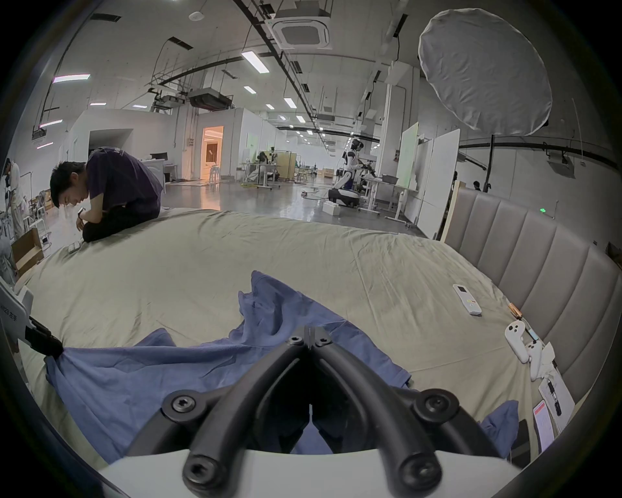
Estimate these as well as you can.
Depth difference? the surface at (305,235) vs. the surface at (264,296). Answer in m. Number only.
0.38
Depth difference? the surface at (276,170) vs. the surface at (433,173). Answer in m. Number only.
3.95
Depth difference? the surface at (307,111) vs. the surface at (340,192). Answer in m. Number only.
2.16
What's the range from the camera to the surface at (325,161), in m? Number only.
6.42
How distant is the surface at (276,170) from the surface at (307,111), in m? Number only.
2.79
